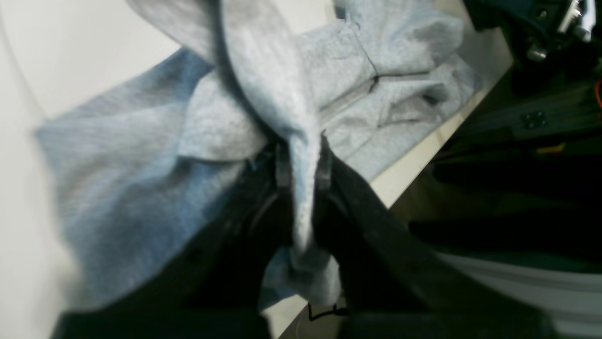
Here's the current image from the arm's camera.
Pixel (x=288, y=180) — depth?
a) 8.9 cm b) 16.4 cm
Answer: a
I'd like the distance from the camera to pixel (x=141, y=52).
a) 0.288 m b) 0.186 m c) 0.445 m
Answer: b
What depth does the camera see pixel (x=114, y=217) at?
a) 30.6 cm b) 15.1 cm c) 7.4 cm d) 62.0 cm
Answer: b
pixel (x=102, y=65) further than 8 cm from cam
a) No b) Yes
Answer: b
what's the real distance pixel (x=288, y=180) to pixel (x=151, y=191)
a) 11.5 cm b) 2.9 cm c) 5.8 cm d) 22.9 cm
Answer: a
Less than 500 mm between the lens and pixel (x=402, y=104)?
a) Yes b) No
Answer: a
